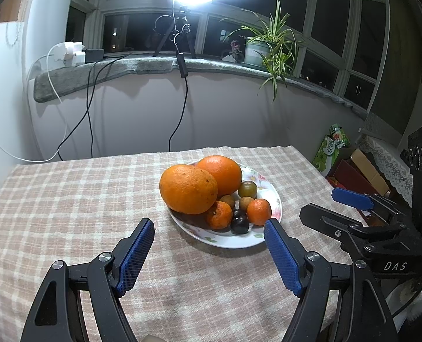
Question: Say the depth of the flowered white plate at pixel [243, 240]. [centimetres] Answer in JSON.
Answer: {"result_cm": 21.2}

Question: Say the depth of the dark plum at pixel [240, 224]. [centimetres] Answer in JSON.
Answer: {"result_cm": 22.7}

Question: Say the depth of point [176, 123]. [centimetres] Answer in JSON.
Answer: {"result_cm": 51.8}

Question: Say the depth of point [315, 120]. [centimetres] Answer in JSON.
Answer: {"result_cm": 67.2}

Question: Say the depth of point [337, 107]. [centimetres] Answer in JSON.
Answer: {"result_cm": 65.5}

